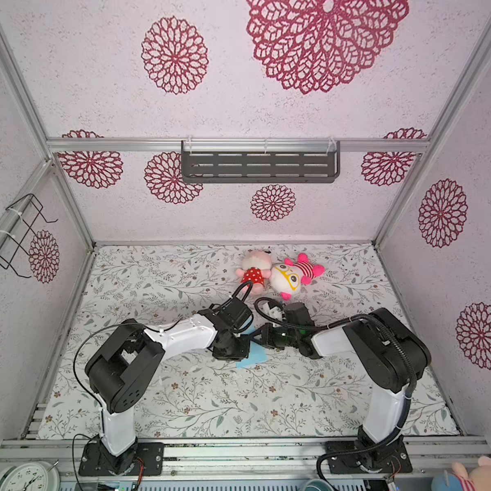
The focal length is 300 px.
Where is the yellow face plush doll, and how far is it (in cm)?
(287, 278), 102.3 cm
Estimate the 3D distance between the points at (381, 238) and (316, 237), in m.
0.26
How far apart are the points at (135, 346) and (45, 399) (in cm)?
53.5
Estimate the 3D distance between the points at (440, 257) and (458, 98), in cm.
44.8
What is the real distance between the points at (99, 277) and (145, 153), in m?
0.48
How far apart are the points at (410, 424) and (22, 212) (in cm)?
117.4
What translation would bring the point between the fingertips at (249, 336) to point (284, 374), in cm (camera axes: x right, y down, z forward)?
9.7, 9.7, -7.4
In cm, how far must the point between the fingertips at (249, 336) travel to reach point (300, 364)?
17.4
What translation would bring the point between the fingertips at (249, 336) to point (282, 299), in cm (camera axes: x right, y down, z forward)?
11.7, -11.2, 6.5
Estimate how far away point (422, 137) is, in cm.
94.9
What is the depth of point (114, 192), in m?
1.10
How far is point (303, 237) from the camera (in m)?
1.27
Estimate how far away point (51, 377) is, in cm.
90.8
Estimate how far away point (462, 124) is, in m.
0.86
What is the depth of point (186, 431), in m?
0.80
